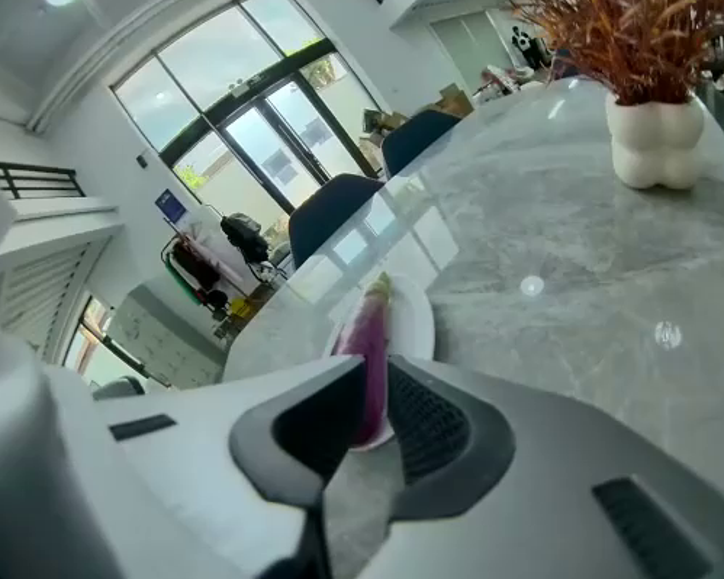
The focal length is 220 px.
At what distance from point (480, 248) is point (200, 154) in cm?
411.7

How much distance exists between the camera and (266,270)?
300.2 cm

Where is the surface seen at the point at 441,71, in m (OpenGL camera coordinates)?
(1.556, 4.330, -2.916)

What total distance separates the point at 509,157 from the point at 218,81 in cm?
438.4

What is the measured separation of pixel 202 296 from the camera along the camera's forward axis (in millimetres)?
2611

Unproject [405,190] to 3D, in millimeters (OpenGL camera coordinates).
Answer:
(97, 222, -453)

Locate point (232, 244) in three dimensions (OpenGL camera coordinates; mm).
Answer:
(-1770, 563, -2742)

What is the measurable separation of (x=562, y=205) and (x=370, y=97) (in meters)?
4.523

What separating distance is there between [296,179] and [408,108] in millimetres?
2428

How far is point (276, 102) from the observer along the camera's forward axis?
8.814 feet

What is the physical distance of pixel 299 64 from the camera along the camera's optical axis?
2471 millimetres

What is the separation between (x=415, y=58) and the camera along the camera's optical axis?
2.696 metres

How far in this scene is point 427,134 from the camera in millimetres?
640

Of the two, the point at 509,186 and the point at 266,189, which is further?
the point at 266,189

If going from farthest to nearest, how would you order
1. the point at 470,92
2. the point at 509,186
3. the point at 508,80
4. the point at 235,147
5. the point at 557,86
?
the point at 470,92, the point at 235,147, the point at 508,80, the point at 557,86, the point at 509,186

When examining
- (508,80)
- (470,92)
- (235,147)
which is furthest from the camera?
(470,92)

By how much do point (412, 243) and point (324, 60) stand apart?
4.604 m

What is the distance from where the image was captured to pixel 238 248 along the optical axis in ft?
9.123

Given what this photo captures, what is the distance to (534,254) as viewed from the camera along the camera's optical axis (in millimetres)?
160

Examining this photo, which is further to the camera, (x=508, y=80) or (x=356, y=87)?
(x=356, y=87)

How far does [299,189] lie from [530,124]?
143.64 inches

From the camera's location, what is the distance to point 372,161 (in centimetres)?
346.0

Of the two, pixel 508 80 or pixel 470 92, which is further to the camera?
pixel 470 92
